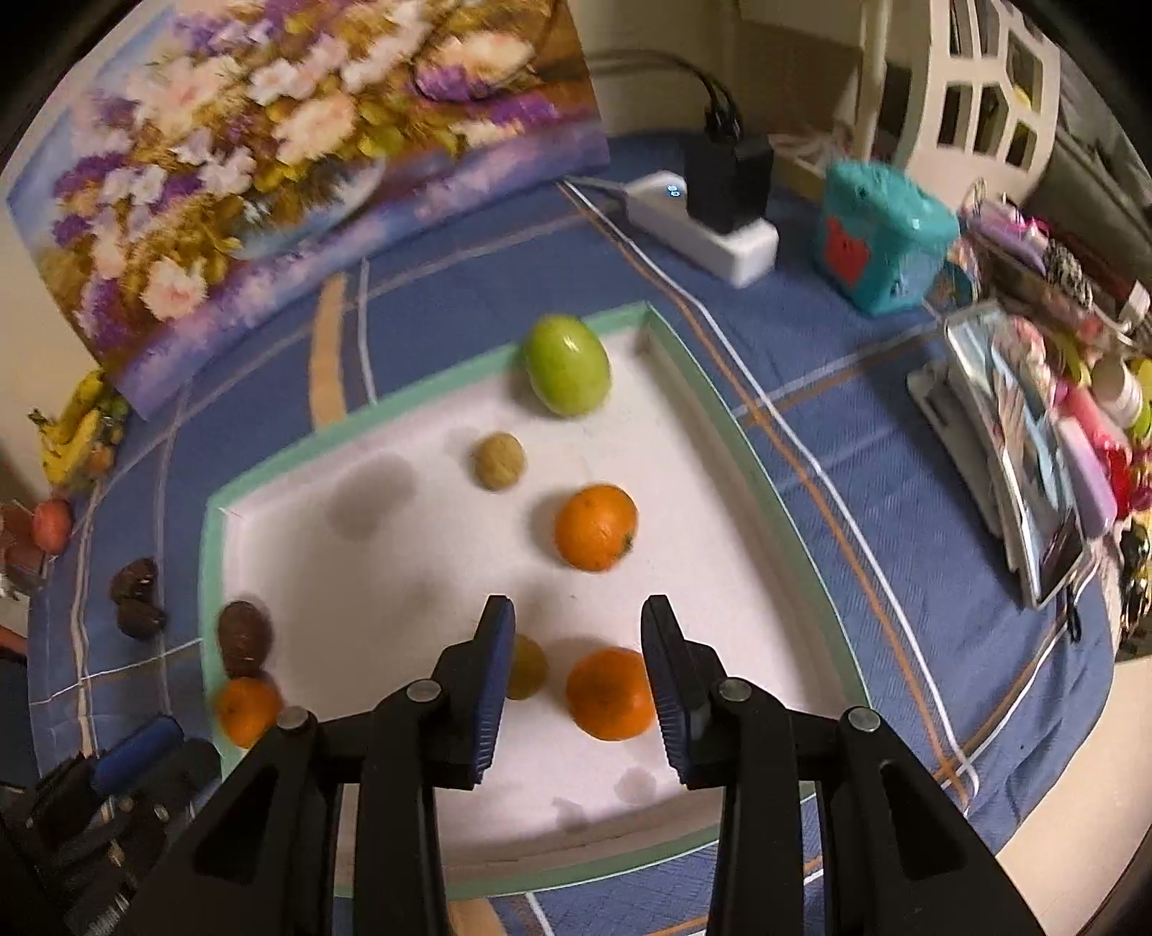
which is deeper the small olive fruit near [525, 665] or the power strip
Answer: the power strip
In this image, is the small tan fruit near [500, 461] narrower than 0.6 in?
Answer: no
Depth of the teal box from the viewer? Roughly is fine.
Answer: 7 in
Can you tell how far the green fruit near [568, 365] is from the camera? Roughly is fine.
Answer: 7 in
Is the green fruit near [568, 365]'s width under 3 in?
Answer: yes
